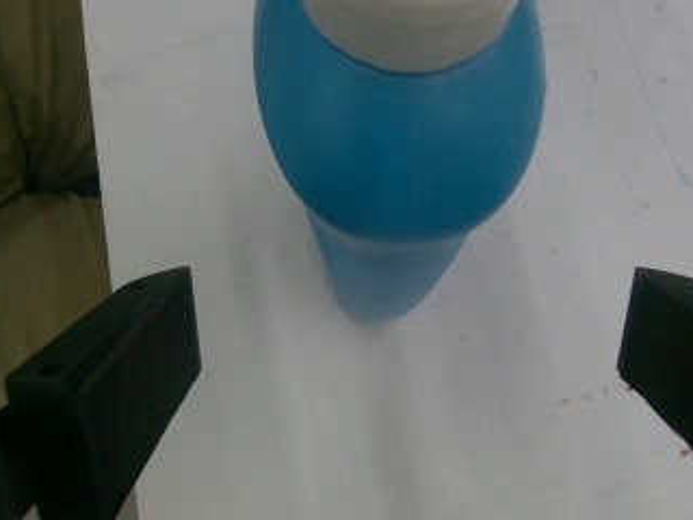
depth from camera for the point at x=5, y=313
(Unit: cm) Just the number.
33.0
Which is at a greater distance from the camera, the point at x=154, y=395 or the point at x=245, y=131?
point at x=245, y=131
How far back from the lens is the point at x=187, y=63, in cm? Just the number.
26.3
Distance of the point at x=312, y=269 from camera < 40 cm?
yes
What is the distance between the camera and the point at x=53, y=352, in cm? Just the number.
6.6
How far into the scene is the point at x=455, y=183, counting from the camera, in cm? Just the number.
7.6
